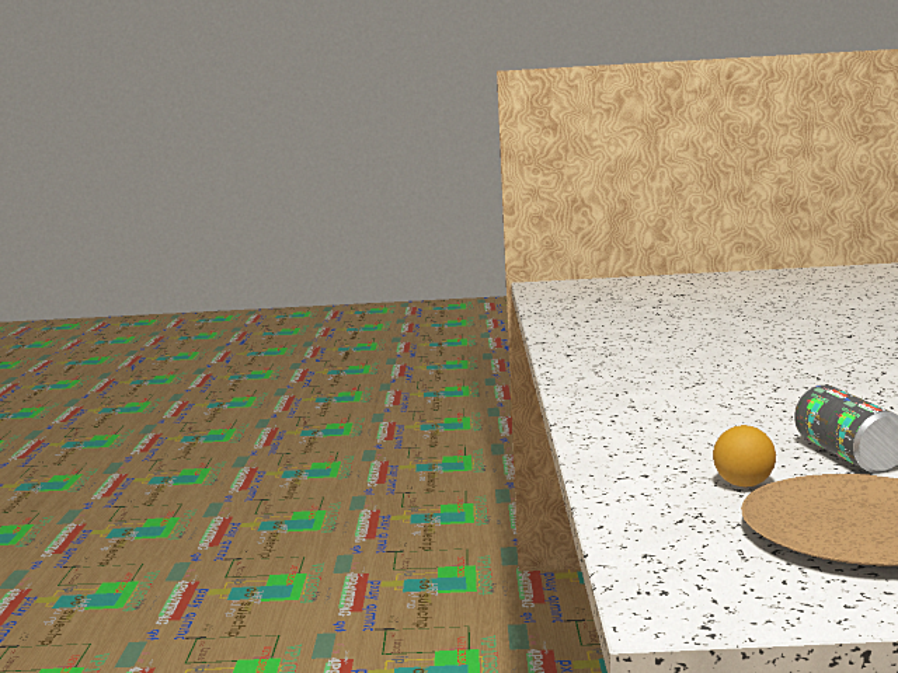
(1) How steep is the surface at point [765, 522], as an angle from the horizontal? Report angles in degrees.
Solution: 21
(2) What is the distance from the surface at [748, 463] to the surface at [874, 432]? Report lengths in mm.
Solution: 144
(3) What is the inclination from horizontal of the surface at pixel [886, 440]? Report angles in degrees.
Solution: 90
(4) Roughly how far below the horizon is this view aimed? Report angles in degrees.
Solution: 13
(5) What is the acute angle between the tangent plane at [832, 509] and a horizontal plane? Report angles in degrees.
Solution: 0
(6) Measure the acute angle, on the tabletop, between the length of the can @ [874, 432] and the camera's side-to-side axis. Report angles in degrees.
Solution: 76
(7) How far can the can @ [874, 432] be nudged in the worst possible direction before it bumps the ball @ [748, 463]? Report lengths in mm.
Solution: 80
